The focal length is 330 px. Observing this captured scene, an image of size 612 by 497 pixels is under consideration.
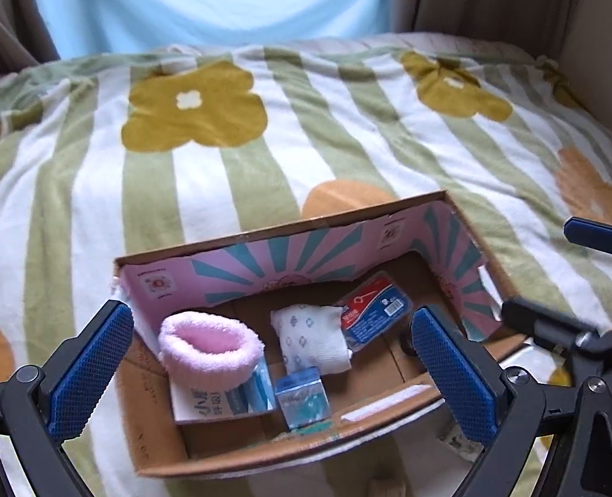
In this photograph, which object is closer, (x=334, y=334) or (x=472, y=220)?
(x=334, y=334)

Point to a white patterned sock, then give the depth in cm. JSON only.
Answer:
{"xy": [314, 336], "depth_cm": 28.4}

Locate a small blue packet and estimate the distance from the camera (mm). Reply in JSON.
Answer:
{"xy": [303, 399], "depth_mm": 253}

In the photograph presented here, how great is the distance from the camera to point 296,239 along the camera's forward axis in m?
0.28

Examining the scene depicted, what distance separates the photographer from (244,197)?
15.54 inches

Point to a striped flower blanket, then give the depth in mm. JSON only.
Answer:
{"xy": [220, 183], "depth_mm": 403}

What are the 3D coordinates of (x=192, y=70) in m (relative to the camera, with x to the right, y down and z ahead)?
(-0.216, -0.340, 0.547)

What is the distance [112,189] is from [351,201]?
304 mm

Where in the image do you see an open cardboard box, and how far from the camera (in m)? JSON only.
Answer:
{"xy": [220, 461], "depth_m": 0.173}

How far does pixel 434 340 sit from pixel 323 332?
19.4 cm

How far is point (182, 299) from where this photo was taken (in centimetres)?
30.1

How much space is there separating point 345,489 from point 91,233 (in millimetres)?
382

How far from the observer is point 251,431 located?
0.26m

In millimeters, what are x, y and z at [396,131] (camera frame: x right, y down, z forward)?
(164, -202, 549)

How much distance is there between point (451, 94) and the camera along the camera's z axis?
23.43 inches

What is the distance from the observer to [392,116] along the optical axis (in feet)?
1.87

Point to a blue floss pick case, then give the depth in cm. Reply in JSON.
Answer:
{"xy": [374, 310], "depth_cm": 31.2}

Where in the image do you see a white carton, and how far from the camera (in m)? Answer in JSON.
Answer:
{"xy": [214, 407], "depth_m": 0.240}

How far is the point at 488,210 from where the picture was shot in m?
0.42

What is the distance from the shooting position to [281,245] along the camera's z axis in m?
0.28

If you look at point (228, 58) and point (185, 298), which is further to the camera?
point (228, 58)

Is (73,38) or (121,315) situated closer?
(121,315)

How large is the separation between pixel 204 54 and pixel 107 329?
0.68 m
